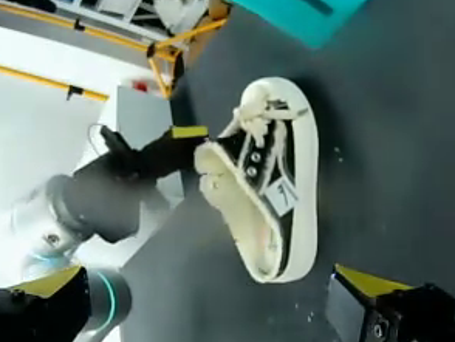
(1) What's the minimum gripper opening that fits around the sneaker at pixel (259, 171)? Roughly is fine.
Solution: 136 mm
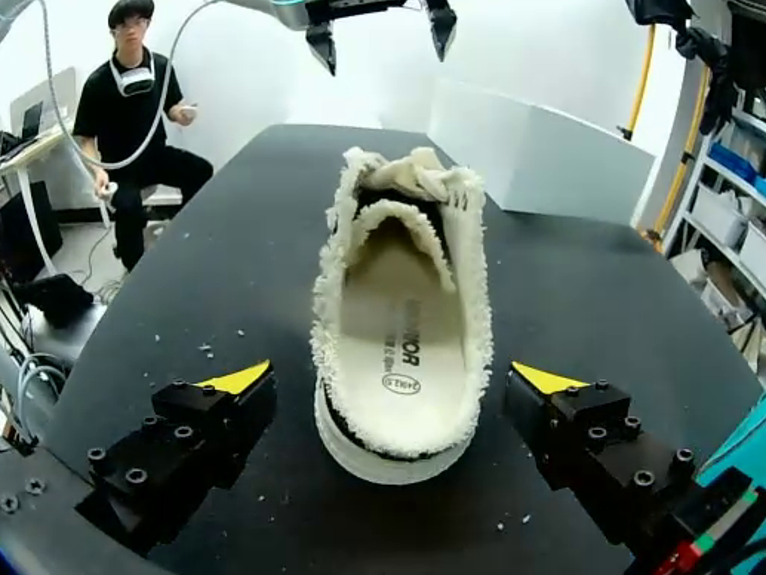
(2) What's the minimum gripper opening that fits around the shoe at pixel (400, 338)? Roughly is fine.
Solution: 74 mm
